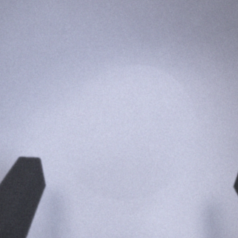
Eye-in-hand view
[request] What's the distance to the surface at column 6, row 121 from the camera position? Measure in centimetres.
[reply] roughly 10.6 centimetres
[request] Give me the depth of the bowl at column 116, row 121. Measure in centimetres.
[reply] roughly 13.0 centimetres
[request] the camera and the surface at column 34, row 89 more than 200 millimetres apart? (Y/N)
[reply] N
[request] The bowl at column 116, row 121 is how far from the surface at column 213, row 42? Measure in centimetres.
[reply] roughly 6.8 centimetres
